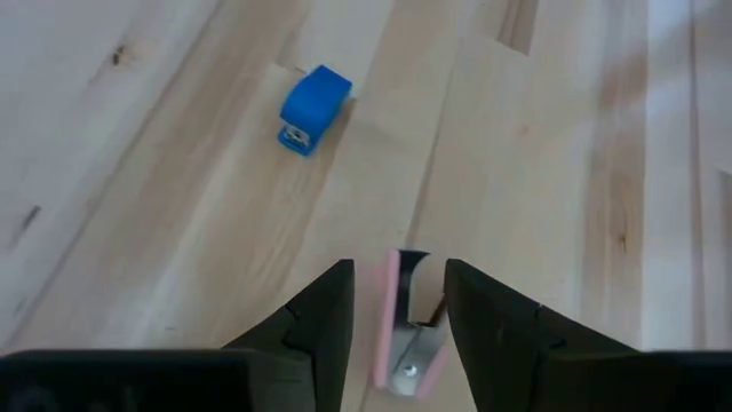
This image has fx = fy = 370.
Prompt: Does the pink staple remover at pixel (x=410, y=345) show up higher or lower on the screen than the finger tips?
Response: Lower.

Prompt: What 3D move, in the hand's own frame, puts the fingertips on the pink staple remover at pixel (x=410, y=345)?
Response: Right by 0.6 cm; down by 4.2 cm; forward by 2.0 cm.

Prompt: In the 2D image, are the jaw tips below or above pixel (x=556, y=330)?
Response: Above.

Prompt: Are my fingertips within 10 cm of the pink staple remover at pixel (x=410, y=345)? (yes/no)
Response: Yes.

